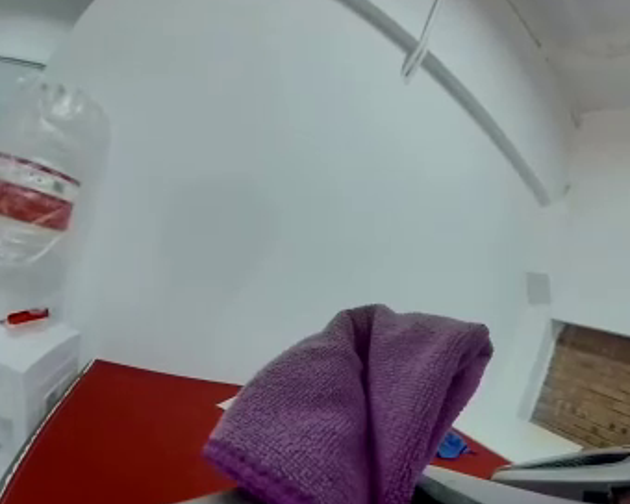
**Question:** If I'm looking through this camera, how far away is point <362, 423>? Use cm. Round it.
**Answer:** I'd say 7 cm.

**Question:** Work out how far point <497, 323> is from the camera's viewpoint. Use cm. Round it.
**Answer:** Depth: 128 cm.

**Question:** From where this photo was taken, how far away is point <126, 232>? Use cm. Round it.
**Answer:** 71 cm from the camera.

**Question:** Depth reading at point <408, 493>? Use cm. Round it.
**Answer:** Point <408, 493> sits about 6 cm away.

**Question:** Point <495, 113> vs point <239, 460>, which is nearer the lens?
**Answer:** It's point <239, 460>.

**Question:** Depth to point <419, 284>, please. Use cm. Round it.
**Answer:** Estimated at 106 cm.

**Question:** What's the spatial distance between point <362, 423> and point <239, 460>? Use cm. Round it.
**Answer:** About 4 cm, straight-line.

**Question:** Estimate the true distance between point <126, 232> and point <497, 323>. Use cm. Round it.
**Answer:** Close to 164 cm.

